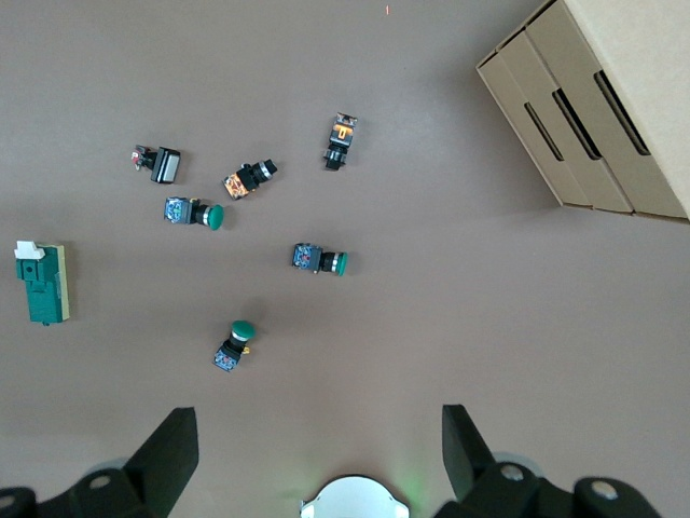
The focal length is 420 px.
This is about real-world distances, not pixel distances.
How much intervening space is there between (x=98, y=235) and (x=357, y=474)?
581mm

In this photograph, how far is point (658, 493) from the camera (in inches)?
28.35

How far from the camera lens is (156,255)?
649mm

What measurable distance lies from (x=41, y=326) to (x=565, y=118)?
0.817 meters

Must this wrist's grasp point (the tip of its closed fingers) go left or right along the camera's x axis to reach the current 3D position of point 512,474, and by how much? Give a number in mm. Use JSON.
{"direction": "right", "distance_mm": 52}

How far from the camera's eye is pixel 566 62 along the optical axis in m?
0.392

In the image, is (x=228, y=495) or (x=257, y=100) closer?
(x=257, y=100)

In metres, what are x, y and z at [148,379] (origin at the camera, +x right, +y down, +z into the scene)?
(-0.333, 0.198, 0.692)

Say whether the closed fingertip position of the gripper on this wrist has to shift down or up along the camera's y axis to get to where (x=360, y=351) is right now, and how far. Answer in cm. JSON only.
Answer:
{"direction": "down", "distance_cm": 8.7}

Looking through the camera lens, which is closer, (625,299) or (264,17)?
(264,17)

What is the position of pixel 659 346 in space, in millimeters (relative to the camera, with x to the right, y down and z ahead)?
(503, 139, 667)

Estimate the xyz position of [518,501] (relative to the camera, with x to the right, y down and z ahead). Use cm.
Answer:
(3.8, 5.4, 9.3)

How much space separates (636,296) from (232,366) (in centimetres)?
64.5

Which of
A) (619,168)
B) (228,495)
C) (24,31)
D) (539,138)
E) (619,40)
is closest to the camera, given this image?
(619,40)

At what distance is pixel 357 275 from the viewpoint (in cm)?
65.2

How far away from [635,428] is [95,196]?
0.953 m

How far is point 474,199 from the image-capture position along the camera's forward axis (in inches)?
24.63

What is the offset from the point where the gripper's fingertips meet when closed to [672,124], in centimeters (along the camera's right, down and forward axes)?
(29.4, -17.8, 19.6)

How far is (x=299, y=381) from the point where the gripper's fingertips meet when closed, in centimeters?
54.8

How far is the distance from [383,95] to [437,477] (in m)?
0.635

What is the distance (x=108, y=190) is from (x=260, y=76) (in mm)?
289

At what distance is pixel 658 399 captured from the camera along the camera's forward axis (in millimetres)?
686

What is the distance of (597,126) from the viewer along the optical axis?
1.363 feet

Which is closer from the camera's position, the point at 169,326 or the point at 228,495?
the point at 169,326

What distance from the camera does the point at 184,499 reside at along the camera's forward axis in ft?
2.417

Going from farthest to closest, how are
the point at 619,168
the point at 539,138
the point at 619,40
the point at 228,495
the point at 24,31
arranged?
the point at 228,495 → the point at 24,31 → the point at 539,138 → the point at 619,168 → the point at 619,40

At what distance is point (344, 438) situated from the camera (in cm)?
70.9
